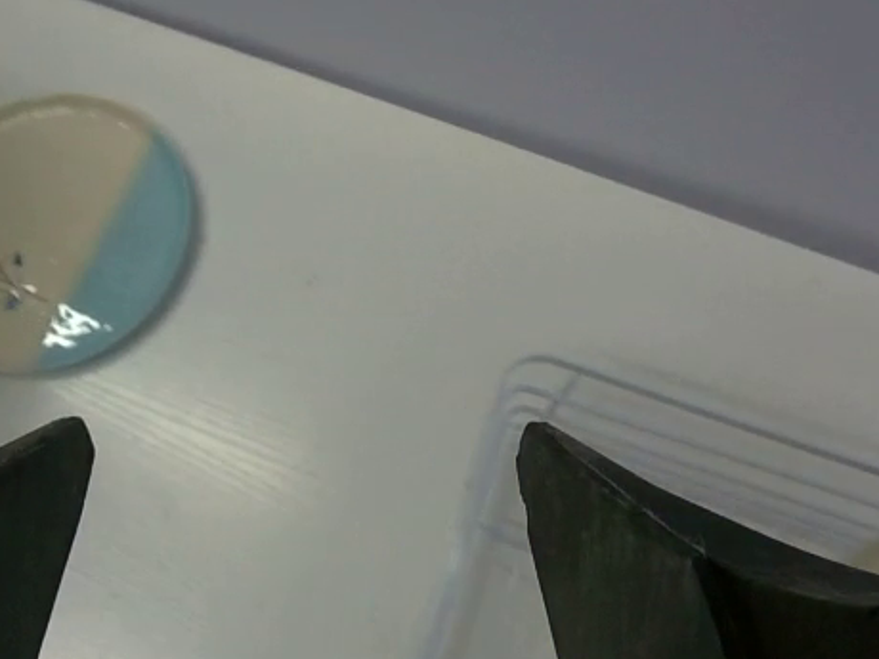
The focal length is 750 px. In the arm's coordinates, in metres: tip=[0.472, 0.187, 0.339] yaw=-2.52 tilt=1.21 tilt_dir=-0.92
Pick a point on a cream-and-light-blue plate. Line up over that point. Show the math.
Cream-and-light-blue plate: pixel (52, 218)
Spot straight below the gripper: (365, 548)
Offset right in the image ≈ -0.212 m
Offset up in the image ≈ 0.219 m
Image right, in the arm's axes = (cos(yaw), sin(yaw)) = (cos(-2.52), sin(-2.52)) = (-0.813, -0.582)
Image up, in the arm's axes = (-sin(yaw), cos(yaw)) = (0.582, -0.813)
Move = offset right × image right + offset up × image up = -0.212 × (-0.813, -0.582) + 0.219 × (0.582, -0.813) = (0.300, -0.055) m
Goal = tip + move = (0.472, 0.187) + (0.300, -0.055) = (0.772, 0.132) m
Distance to move = √(0.300² + (-0.055)²) = 0.305 m
Lined up to begin with (within 0.02 m)? 0.305 ≥ 0.02, so no
